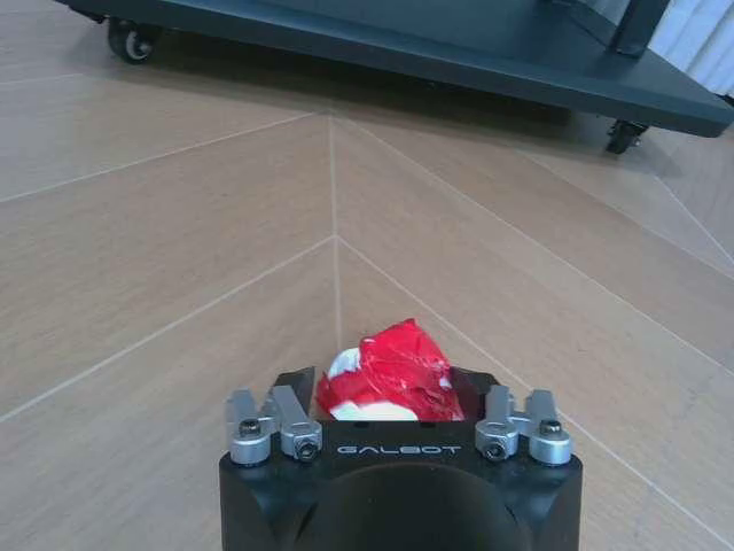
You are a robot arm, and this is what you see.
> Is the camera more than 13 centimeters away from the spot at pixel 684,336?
yes
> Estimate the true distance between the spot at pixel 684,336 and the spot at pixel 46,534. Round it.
approximately 35 centimeters
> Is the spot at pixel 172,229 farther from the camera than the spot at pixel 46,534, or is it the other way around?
the spot at pixel 172,229
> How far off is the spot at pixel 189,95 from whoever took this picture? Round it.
approximately 38 centimeters
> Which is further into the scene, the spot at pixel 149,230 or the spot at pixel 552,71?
the spot at pixel 552,71
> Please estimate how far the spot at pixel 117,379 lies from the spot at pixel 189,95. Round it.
approximately 28 centimeters
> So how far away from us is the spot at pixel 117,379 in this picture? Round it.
approximately 19 centimeters
